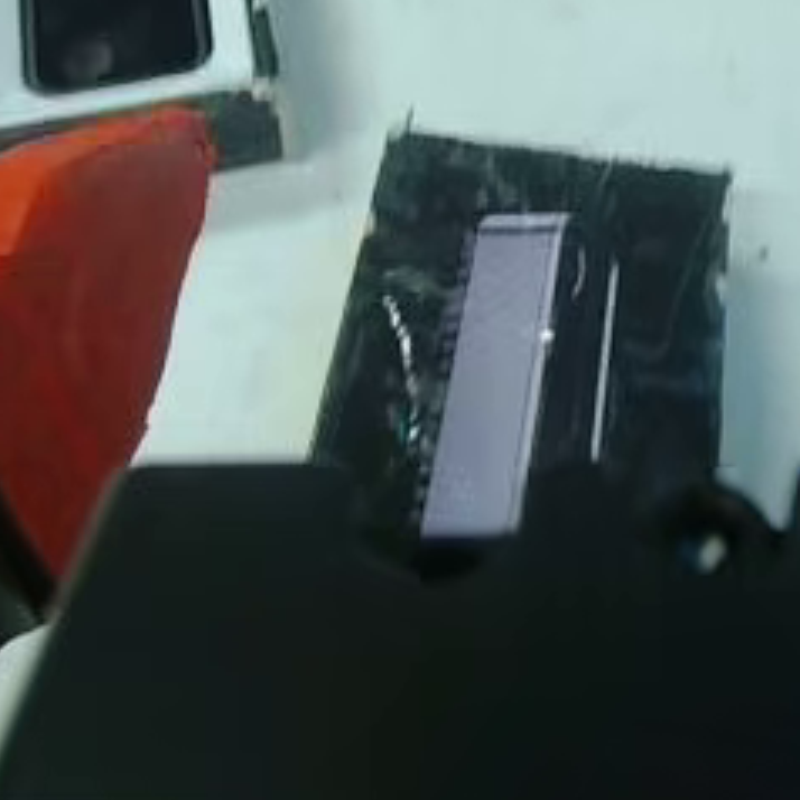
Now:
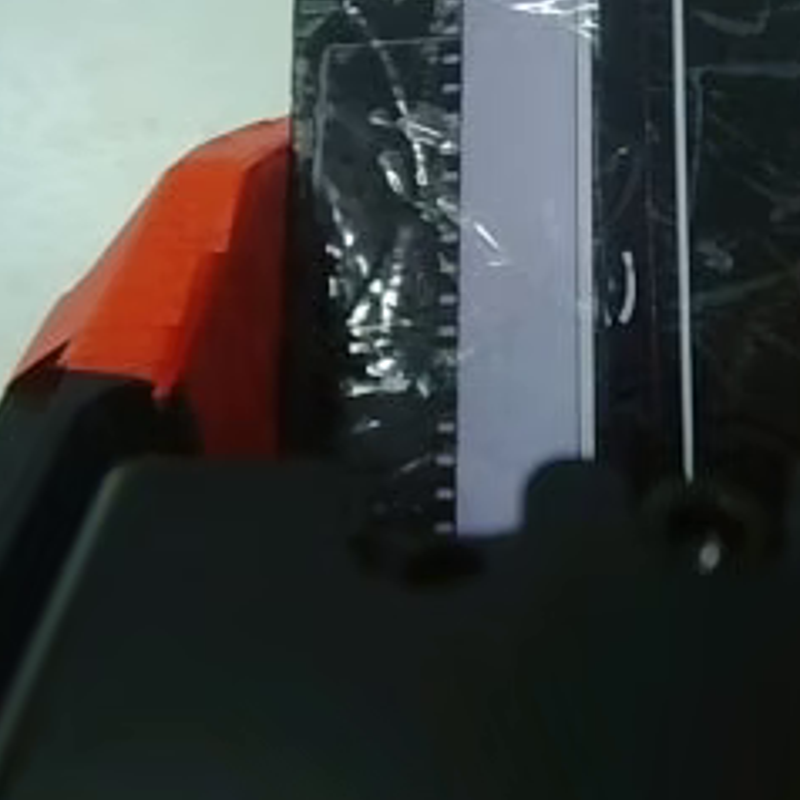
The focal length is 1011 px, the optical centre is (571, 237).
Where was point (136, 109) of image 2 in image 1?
out of view
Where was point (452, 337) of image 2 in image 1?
moved
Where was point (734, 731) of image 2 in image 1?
on the gripper
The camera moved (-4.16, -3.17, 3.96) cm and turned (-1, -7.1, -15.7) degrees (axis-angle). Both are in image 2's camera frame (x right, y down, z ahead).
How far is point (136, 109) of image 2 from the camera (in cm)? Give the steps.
In image 1: out of view, so can't triangulate
Estimated depth ≈ 14.8 cm
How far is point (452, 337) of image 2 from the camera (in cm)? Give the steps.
In image 1: it moved, so can't triangulate
Estimated depth ≈ 10.1 cm
